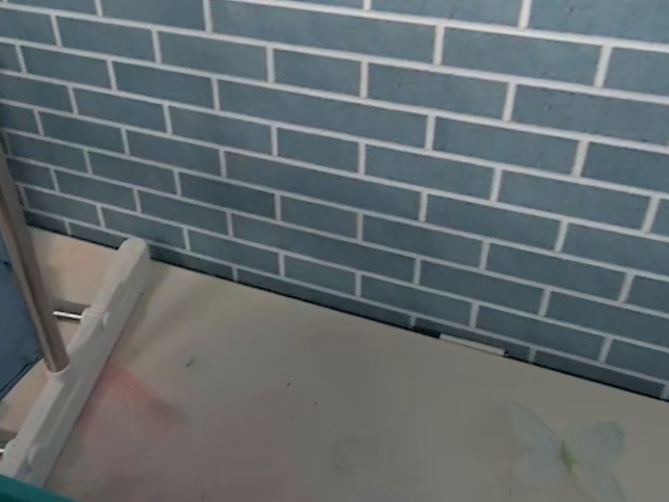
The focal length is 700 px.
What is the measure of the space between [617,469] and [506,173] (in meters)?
0.27

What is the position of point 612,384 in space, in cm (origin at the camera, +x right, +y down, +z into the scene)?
(27.3, 11.9, 77.5)

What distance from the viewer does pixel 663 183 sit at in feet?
2.04

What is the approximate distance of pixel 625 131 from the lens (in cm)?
60.2

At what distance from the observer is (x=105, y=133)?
0.78 m

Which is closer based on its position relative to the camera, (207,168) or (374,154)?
(374,154)

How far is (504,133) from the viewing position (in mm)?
634

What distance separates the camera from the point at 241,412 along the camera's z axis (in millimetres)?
717

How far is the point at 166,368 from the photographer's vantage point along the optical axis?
0.75m

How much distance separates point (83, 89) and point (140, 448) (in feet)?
1.20

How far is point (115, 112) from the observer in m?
0.76

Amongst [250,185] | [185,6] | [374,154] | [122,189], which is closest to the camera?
[185,6]

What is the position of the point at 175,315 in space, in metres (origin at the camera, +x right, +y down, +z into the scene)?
(-0.186, 0.067, 0.799)

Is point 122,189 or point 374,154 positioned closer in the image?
point 374,154

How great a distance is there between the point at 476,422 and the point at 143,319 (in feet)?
1.20

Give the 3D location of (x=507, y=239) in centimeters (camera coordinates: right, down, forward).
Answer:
(16.0, -1.4, 70.4)

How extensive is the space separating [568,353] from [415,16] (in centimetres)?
37.1

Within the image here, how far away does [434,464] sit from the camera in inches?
27.26

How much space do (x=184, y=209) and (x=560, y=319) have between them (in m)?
0.42

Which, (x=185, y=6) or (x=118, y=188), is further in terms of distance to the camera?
(x=118, y=188)

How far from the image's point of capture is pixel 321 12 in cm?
60.9

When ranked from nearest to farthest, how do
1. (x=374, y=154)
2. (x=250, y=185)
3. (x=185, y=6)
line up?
(x=185, y=6), (x=374, y=154), (x=250, y=185)

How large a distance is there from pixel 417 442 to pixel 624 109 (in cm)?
33.4
